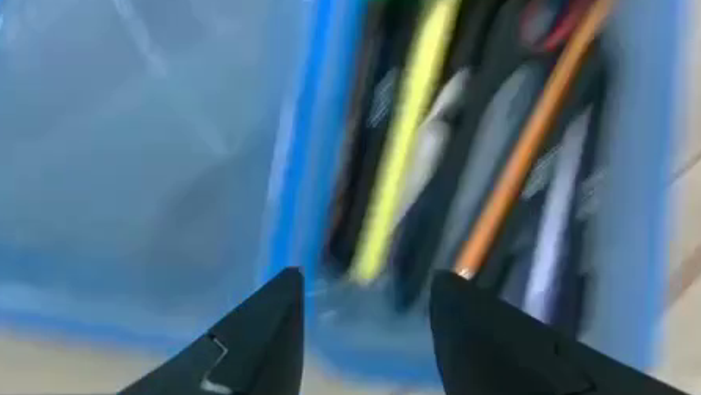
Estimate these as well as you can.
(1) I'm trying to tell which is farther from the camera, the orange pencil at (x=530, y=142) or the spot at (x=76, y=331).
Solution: The orange pencil at (x=530, y=142), it's more distant.
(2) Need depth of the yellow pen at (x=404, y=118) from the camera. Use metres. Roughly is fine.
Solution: 0.22 metres or so.
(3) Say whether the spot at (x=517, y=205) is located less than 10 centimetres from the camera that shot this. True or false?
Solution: False
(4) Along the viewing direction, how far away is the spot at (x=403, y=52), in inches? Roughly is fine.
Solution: About 9 inches.
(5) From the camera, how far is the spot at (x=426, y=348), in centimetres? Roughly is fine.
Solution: The camera is 22 centimetres from the spot at (x=426, y=348).
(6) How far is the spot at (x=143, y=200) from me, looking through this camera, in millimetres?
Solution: It's about 197 millimetres away.
